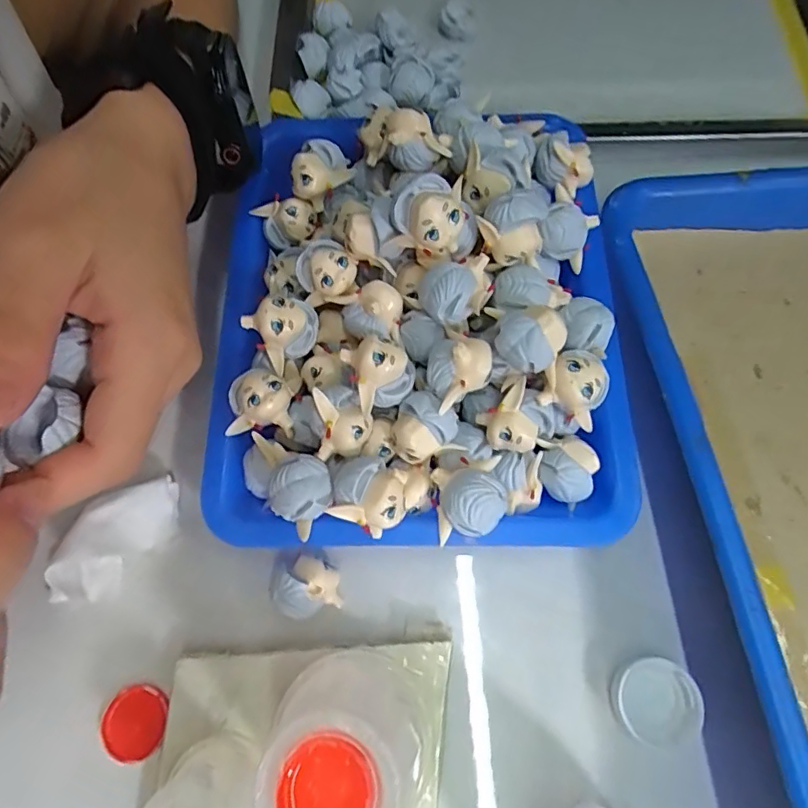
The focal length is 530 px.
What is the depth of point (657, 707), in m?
0.198
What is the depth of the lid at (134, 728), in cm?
20.6
